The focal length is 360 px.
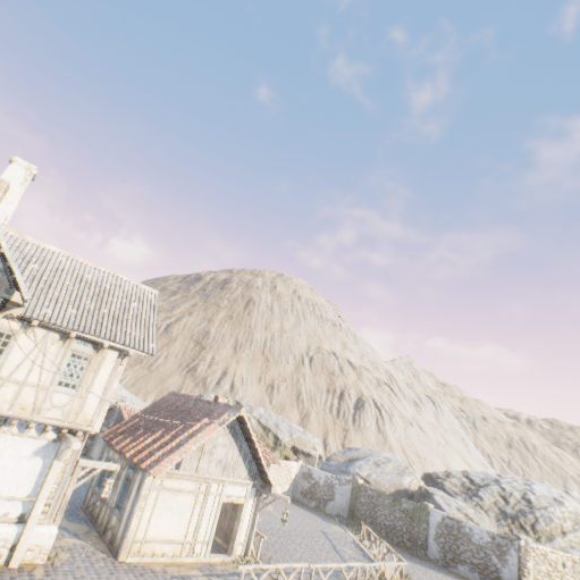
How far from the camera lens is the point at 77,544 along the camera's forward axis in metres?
14.1

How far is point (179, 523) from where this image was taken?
15212 millimetres

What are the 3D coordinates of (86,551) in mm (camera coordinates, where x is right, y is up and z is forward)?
(-7294, -9307, 13443)

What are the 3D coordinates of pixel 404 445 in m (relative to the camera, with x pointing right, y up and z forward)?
(18.37, -24.88, 60.83)

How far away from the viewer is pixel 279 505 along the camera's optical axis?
30.3 metres

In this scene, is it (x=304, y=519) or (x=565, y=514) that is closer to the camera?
(x=304, y=519)

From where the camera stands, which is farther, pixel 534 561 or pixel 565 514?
pixel 565 514

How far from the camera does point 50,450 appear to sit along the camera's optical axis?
498 inches

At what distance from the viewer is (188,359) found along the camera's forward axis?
66.9 meters

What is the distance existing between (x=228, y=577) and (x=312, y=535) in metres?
11.0

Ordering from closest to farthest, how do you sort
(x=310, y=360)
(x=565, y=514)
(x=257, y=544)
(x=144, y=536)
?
(x=144, y=536)
(x=257, y=544)
(x=565, y=514)
(x=310, y=360)

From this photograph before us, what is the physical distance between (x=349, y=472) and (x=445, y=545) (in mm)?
10081

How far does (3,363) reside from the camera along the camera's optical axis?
1149 centimetres

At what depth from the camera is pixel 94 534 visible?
1537 cm

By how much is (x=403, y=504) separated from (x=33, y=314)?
28260 millimetres

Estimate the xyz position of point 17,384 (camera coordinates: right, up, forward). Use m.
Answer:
(-8.81, -3.02, 11.71)

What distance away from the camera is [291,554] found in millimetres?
19513

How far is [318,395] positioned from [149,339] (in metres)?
55.4

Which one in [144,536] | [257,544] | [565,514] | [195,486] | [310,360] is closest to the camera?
[144,536]

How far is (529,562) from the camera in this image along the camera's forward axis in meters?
22.5

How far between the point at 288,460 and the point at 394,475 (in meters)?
9.89

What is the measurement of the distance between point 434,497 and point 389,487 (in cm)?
391

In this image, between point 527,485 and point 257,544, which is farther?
point 527,485
